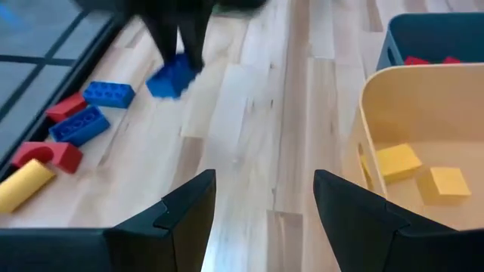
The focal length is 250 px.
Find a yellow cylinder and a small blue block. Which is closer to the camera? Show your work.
Yellow cylinder: at (32, 176), depth ≈ 28.2 cm
Small blue block: at (86, 124), depth ≈ 32.9 cm
Comparison: 28.2 < 32.9
Answer: yellow cylinder
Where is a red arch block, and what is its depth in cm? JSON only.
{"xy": [59, 153], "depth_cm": 29.1}
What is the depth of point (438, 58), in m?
0.36
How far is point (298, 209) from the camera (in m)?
0.27
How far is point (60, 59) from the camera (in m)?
1.74
